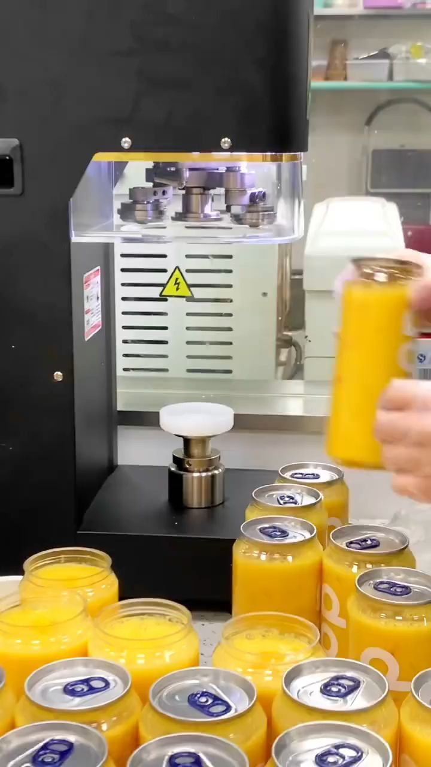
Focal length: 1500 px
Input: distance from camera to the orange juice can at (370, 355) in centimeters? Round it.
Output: 103 cm
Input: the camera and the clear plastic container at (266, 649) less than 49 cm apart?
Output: No
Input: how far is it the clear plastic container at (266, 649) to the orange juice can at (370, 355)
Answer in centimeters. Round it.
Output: 23 cm
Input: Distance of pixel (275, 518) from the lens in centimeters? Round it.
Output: 122 cm
